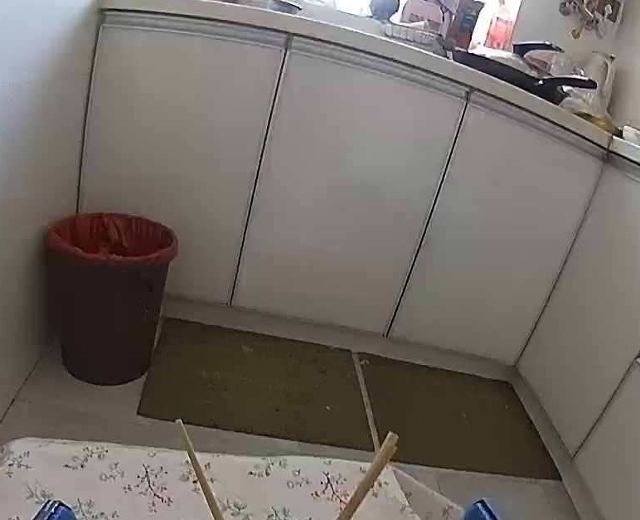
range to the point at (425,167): 113.4 cm
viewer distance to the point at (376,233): 118.8 cm
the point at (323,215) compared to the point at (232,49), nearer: the point at (232,49)
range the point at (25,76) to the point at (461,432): 117.0 cm
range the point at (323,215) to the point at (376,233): 13.1 cm
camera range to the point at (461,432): 114.7 cm
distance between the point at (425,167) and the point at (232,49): 48.8 cm
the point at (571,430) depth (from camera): 105.4 cm
